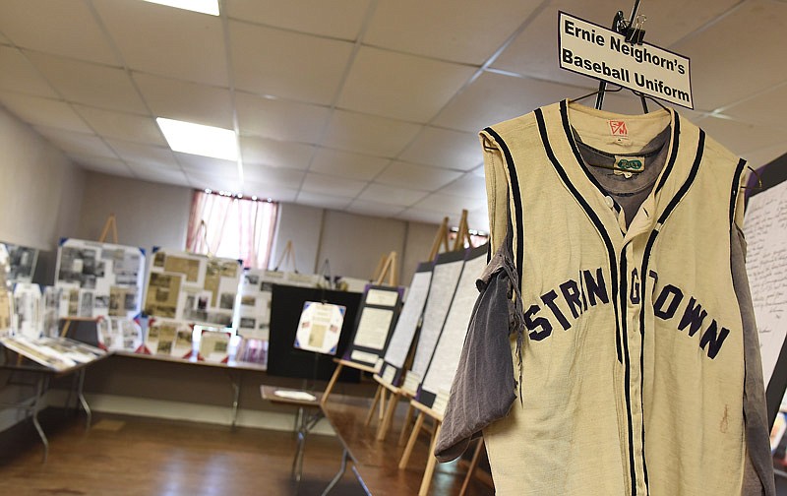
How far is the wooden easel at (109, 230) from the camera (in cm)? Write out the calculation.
Edge pixels: (112, 214), (112, 243)
Real span ≈ 30.7 cm
Span in the image = 243 − 214 = 29 px
Focal length ≈ 610 px
Depth = focal length × real span / span in the image = 610 × 30.7 / 29 = 645.8 cm
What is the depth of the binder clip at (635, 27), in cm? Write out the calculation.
Edge pixels: (636, 15), (636, 44)
Real span ≈ 6.2 cm
Span in the image = 44 − 15 = 29 px
Depth = focal length × real span / span in the image = 610 × 6.2 / 29 = 130.4 cm
